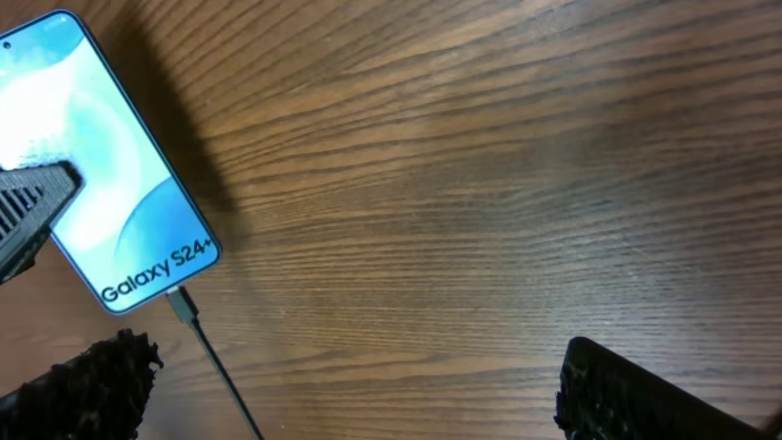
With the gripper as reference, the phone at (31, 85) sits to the left.
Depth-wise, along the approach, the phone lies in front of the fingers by 0.158 m.
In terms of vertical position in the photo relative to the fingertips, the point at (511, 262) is further up.
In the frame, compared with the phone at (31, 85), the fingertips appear lower.
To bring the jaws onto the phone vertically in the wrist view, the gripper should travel 0.033 m up.
